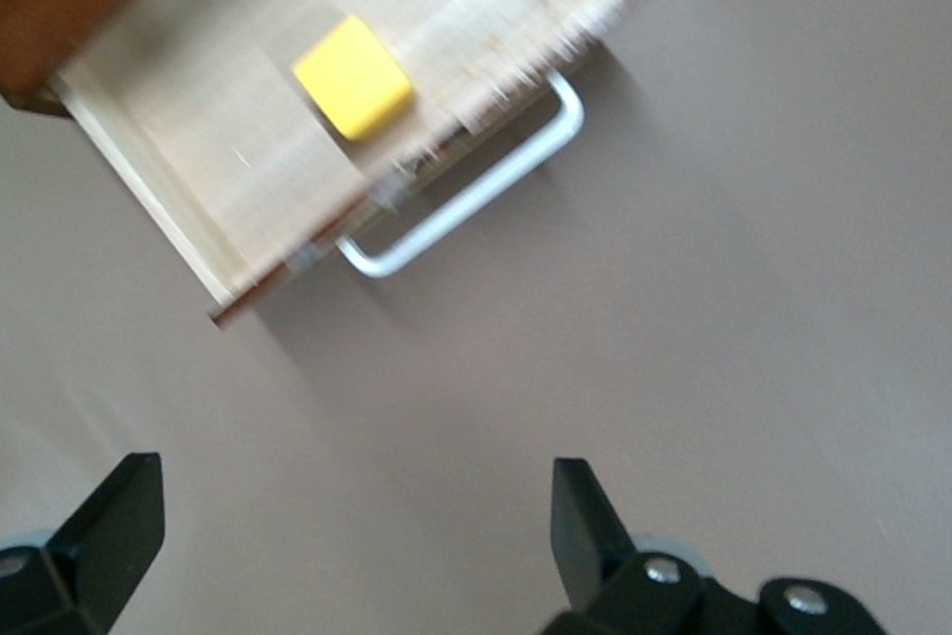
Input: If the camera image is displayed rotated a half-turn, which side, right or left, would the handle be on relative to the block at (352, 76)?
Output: left
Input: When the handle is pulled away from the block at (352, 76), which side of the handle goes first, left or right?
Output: right
